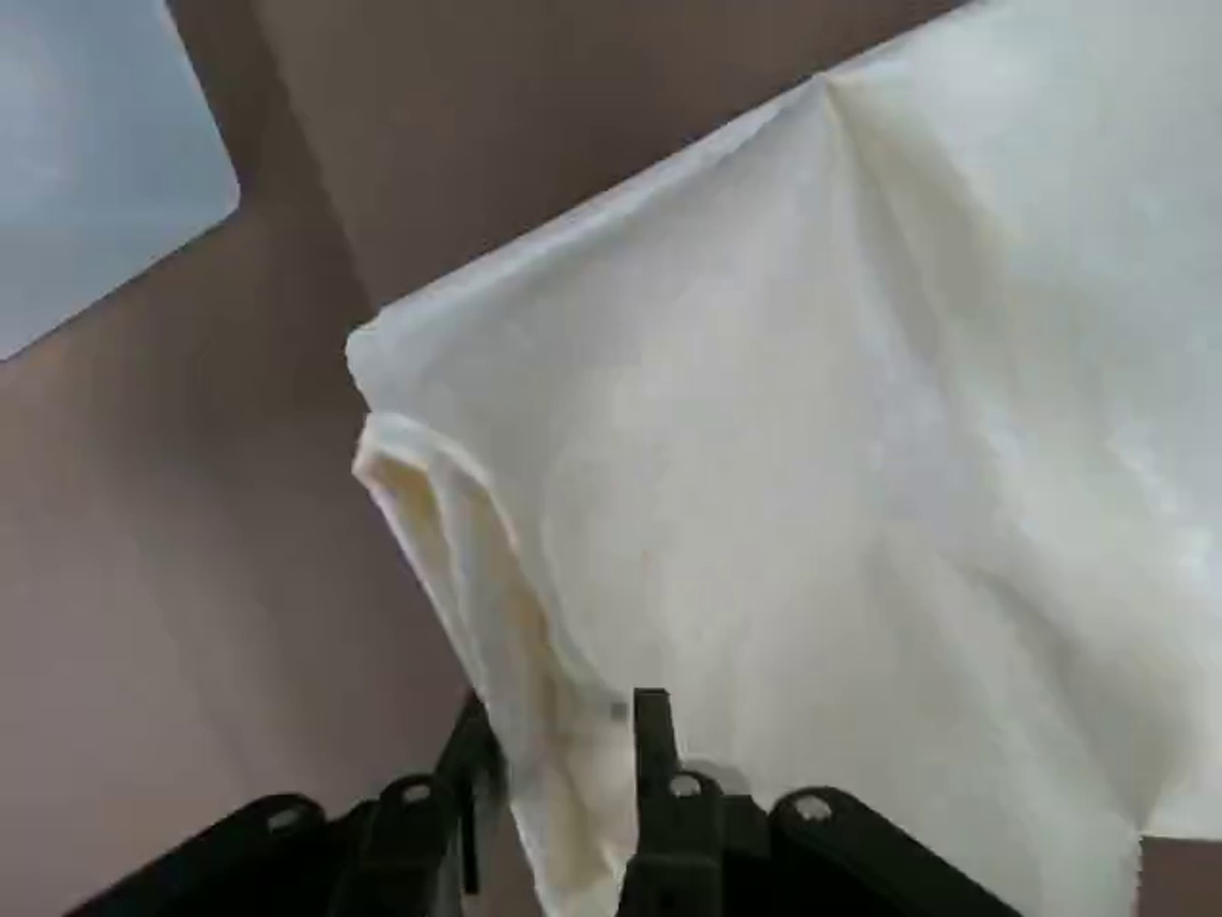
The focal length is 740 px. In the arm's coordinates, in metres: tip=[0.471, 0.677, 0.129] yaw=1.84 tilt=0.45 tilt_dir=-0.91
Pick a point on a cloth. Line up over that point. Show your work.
Cloth: at (821, 438)
Spot straight below the gripper: (718, 540)
Offset right in the image: about 0.030 m
Offset up in the image: about 0.036 m
Image right, in the arm's axes = (cos(yaw), sin(yaw)) = (cos(1.84), sin(1.84)) = (-0.266, 0.964)
Image up, in the arm's axes = (-sin(yaw), cos(yaw)) = (-0.964, -0.266)
Move = offset right * image right + offset up * image up = 0.030 * (-0.266, 0.964) + 0.036 * (-0.964, -0.266) = (-0.043, 0.019) m
New position = tip + move = (0.471, 0.677) + (-0.043, 0.019) = (0.428, 0.696) m
Length of the move = sqrt((-0.043)^2 + 0.019^2) = 0.047 m
Lined up to begin with (within 0.02 m)? 0.047 >= 0.02, so no
